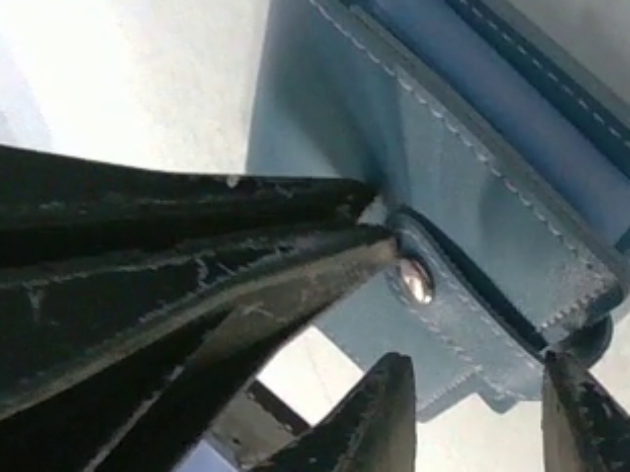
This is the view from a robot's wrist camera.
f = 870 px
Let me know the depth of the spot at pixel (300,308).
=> around 0.155 meters
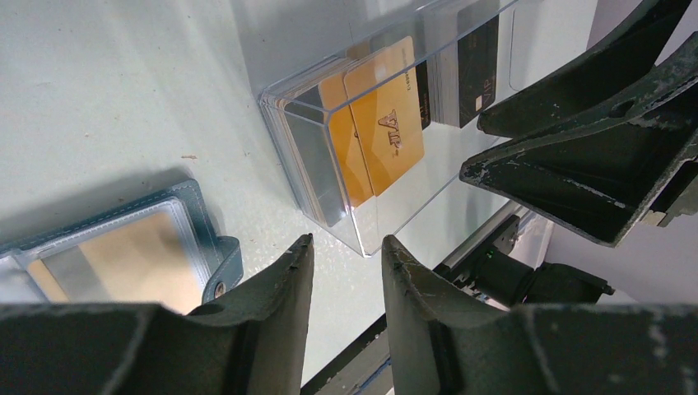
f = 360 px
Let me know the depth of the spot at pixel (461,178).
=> around 0.198 meters
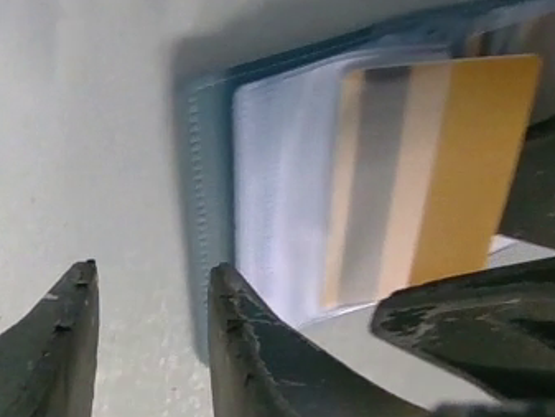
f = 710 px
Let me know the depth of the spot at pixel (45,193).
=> around 0.173 meters
